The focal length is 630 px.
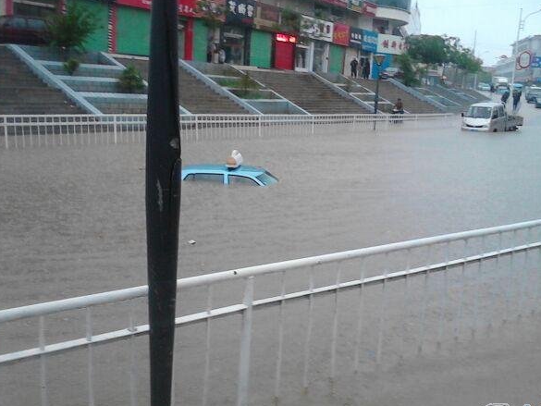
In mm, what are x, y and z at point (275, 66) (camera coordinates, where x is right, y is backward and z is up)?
(312, -42336, 9204)

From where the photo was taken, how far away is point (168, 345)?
2.92 metres

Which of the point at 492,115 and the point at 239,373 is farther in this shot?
the point at 492,115

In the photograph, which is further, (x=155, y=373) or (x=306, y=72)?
(x=306, y=72)

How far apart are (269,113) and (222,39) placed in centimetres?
1117

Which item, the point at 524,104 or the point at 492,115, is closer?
the point at 492,115

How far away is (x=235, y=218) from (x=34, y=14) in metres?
22.5

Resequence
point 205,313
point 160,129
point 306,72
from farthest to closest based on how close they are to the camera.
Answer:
1. point 306,72
2. point 205,313
3. point 160,129

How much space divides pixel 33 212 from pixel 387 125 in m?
22.3

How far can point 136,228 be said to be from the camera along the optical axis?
8.63m

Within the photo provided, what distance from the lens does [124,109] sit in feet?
72.5

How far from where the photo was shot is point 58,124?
1598 cm

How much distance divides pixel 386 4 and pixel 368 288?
187 ft

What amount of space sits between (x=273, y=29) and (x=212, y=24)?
727 centimetres

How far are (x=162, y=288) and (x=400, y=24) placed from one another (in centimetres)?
6185

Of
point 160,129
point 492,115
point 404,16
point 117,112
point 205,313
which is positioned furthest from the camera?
point 404,16

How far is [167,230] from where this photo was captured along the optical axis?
269 cm

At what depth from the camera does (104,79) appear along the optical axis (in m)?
23.8

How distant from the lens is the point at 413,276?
4.71m

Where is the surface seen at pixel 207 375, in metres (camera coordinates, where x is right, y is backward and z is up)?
(-0.37, -3.71, -1.02)

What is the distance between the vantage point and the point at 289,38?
137 ft

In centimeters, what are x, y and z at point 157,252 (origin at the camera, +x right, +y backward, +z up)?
(-49, -272, -22)

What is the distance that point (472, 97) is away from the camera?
208 feet
